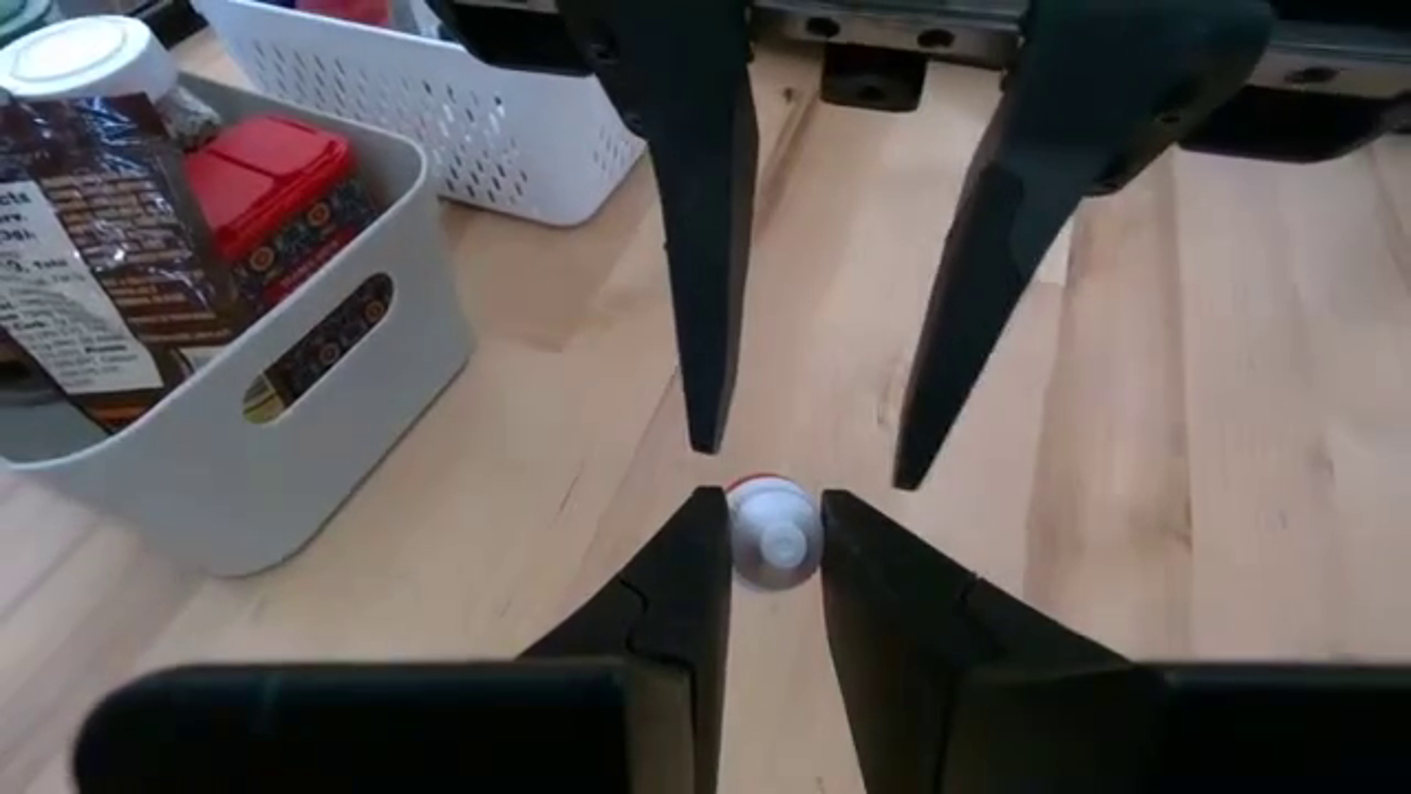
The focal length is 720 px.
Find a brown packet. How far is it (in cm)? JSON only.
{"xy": [124, 309], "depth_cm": 19.5}
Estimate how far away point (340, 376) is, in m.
0.215
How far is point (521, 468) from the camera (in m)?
0.250
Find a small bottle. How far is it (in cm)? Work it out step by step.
Location: (777, 526)
Edge pixels: (772, 476), (781, 588)
Size in the image = √((781 - 772)² + (588 - 476)²) = 112 px
Real size ≈ 1.6 cm
Depth = focal length × real size / size in the image = 720 × 1.6 / 112 = 10.3 cm
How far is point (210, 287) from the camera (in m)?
0.193
